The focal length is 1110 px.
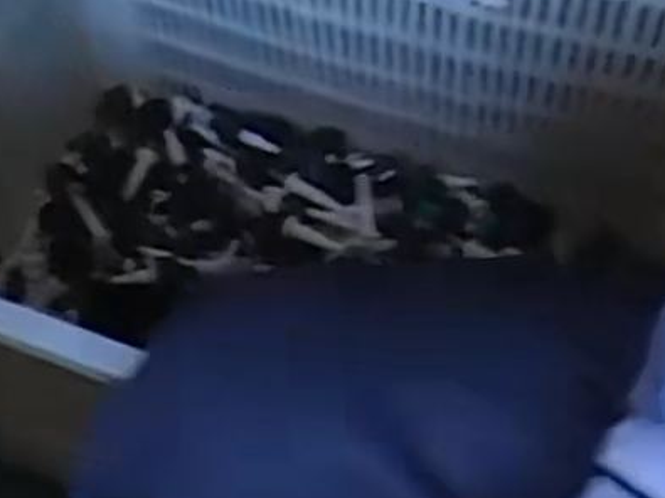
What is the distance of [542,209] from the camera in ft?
3.235

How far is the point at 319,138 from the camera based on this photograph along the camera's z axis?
101.7 cm

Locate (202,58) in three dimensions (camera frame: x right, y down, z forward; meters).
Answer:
(-0.124, -0.183, 1.054)

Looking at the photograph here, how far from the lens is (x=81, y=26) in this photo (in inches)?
39.54

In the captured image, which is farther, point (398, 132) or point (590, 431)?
point (398, 132)

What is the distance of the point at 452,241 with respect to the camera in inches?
37.32

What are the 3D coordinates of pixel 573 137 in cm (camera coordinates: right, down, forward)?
(19.0, -8.9, 87.5)

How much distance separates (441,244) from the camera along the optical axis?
0.943m

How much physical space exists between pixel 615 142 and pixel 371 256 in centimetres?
23.2

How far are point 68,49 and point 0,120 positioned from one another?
0.089 meters

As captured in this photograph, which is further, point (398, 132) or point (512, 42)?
point (398, 132)

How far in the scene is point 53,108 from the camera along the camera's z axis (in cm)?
103.7

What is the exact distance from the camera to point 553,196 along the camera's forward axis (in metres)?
0.932

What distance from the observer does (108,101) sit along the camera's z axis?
1076 mm

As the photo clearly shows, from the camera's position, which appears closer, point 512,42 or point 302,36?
point 512,42

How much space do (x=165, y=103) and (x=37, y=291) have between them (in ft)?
0.791

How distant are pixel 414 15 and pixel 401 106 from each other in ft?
0.339

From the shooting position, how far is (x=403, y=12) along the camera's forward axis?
0.869m

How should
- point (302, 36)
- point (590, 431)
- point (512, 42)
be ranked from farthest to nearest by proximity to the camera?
point (302, 36)
point (512, 42)
point (590, 431)

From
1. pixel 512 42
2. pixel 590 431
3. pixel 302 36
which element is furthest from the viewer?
pixel 302 36

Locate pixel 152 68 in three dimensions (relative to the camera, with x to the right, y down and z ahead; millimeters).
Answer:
(-175, -175, 1064)

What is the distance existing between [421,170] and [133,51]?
30.1cm

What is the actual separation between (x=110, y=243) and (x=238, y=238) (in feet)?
0.371
